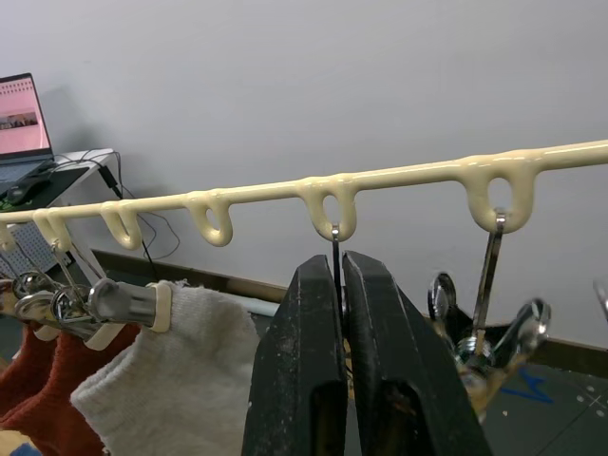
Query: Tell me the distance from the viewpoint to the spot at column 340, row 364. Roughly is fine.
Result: ~6 cm
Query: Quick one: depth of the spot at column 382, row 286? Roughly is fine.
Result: ~8 cm
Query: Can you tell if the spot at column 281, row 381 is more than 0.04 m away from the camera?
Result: Yes
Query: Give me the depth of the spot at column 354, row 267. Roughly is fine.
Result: ~9 cm
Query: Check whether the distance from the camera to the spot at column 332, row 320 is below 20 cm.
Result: Yes
